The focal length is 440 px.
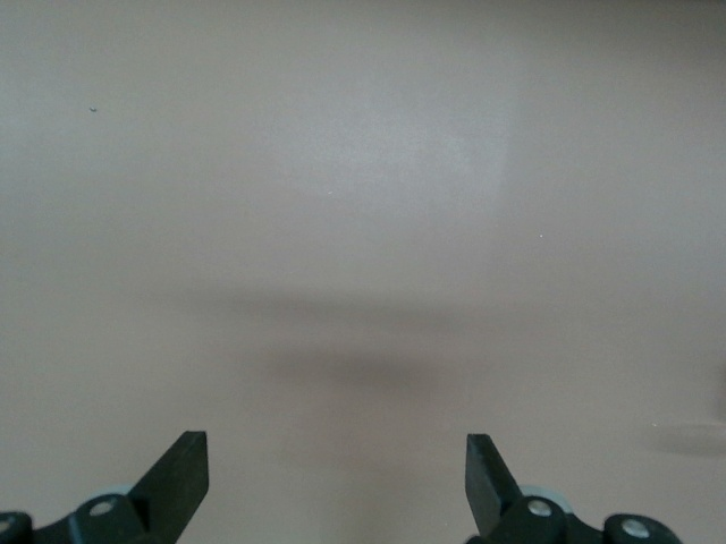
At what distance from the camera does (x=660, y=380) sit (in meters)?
0.59

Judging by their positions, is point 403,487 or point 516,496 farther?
point 403,487

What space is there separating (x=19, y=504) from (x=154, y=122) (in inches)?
22.57

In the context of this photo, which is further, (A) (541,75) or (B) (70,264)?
(B) (70,264)

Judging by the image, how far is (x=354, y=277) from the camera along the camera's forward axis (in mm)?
571

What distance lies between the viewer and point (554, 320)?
577 millimetres

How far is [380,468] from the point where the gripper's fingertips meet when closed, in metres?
0.49

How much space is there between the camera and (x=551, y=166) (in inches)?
21.52

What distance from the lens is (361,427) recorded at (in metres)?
0.60

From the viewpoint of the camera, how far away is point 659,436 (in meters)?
0.60

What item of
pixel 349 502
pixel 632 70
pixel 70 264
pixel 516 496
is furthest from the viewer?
pixel 349 502

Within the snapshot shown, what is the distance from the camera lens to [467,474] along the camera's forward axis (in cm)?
16.3

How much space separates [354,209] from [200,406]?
0.34 m

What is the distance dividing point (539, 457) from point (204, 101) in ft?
2.12

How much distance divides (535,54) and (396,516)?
637 millimetres

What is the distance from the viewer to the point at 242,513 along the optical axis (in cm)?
62.3

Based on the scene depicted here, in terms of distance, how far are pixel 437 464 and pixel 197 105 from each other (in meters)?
0.57

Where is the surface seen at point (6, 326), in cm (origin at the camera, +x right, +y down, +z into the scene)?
(-48.5, 6.7, 58.7)

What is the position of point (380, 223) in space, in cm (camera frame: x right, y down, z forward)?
(1.8, -6.8, 56.0)

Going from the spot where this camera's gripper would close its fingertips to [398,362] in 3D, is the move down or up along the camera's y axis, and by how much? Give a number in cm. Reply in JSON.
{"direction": "down", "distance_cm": 5.2}

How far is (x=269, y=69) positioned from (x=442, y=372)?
444 mm

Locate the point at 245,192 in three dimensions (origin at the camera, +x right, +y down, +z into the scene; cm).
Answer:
(-15.3, -10.8, 55.6)

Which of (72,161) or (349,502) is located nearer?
(72,161)

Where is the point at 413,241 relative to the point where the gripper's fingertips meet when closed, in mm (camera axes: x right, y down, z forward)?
(70, -107, 399)

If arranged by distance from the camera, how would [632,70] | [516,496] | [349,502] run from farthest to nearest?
[349,502] > [632,70] > [516,496]

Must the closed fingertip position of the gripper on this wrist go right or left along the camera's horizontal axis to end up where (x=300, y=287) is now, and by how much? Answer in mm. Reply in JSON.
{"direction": "left", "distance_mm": 76}

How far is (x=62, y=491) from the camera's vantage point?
0.62 m
